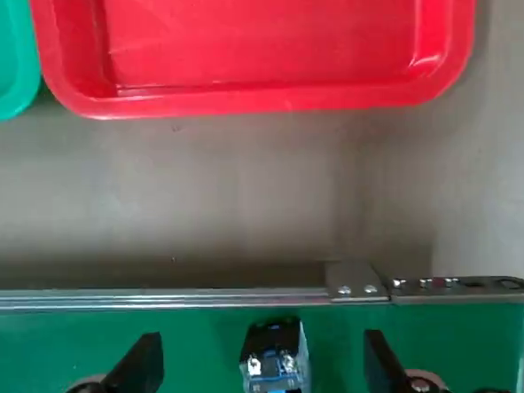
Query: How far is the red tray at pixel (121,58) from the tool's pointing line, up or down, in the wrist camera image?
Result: 15.3 centimetres up
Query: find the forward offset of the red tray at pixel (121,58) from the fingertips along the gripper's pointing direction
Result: 10.0 centimetres
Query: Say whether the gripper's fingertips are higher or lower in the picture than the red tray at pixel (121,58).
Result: lower
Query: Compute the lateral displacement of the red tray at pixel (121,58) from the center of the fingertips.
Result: 10.6 centimetres to the left
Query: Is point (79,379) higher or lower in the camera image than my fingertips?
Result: lower
